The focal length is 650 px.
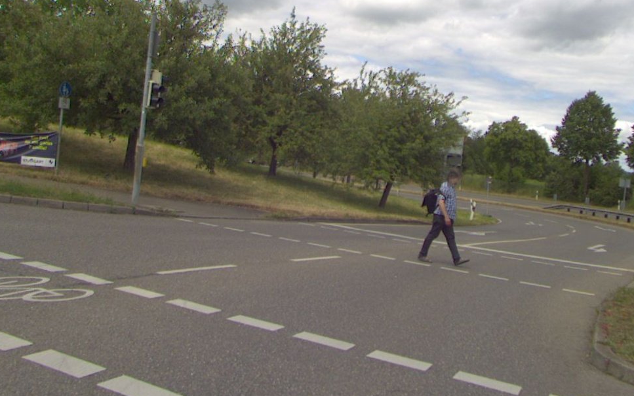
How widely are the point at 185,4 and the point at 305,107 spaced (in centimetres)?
960

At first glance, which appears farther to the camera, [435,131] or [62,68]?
[435,131]

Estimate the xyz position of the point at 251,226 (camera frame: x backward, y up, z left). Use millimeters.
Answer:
(-15246, -649, 1551)

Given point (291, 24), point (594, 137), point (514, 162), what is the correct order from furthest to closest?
point (514, 162) → point (594, 137) → point (291, 24)

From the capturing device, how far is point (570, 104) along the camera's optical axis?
70171 millimetres

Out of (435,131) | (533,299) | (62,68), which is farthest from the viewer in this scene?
(435,131)

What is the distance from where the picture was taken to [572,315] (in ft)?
28.1

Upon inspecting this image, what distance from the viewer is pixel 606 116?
68.3 m

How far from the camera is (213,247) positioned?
10784mm

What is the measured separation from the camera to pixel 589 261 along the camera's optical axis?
55.7 ft

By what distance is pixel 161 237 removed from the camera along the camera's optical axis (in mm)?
11085

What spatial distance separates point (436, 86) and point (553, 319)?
23159mm

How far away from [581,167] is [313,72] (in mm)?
50213

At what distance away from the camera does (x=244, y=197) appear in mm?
21724

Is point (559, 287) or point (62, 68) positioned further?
point (62, 68)

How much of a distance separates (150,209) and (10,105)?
567 cm

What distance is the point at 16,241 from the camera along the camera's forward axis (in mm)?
8707

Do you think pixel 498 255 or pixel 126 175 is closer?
pixel 498 255

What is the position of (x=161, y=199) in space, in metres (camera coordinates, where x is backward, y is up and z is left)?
(-18.55, -0.03, 4.47)

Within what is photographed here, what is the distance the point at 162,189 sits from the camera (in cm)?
1999

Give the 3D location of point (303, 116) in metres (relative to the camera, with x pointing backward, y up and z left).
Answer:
(-29.67, 3.63, 0.62)

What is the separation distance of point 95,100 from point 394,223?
11341 mm

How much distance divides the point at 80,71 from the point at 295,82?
14.2m
